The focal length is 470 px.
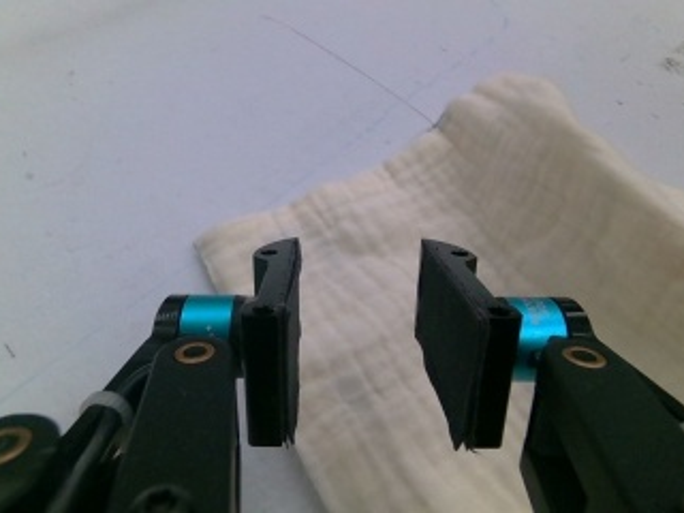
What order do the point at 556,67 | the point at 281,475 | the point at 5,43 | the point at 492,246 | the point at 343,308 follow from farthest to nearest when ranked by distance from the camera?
the point at 556,67
the point at 5,43
the point at 492,246
the point at 343,308
the point at 281,475

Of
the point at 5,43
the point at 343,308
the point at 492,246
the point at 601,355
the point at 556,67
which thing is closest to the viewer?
the point at 601,355

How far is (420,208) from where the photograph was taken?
0.193 meters

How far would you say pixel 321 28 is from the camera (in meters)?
0.253

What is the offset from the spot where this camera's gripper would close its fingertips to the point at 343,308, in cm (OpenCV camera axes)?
(-0.3, 1.1, 4.7)

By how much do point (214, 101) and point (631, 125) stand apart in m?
0.214

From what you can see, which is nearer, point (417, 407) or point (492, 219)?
point (417, 407)

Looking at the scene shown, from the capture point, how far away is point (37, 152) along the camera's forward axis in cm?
17.5

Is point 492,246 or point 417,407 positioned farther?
point 492,246

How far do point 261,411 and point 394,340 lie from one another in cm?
8.8

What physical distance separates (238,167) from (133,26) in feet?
0.358

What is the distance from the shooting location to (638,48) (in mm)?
298

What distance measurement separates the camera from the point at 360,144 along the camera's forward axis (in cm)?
20.8

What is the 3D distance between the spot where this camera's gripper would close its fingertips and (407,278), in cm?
6.3

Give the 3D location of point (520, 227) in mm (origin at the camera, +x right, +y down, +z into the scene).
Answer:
(67, -11, 179)

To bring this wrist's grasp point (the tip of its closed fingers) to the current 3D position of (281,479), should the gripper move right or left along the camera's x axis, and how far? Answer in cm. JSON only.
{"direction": "left", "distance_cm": 2.0}

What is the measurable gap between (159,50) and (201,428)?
0.714ft

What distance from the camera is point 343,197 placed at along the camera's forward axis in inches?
7.44

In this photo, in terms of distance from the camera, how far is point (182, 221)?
16.9cm

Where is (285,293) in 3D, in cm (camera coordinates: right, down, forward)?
(-1.0, 0.6, 7.9)

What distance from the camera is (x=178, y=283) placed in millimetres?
155

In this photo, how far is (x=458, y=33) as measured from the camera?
27.4 centimetres

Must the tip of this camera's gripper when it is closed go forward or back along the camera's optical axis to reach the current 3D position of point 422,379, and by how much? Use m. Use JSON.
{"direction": "forward", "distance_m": 0.038}

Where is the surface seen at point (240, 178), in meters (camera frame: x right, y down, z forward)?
(-0.041, -0.032, 0.185)

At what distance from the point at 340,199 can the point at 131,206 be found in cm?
8.1

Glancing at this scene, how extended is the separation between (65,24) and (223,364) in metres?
0.233
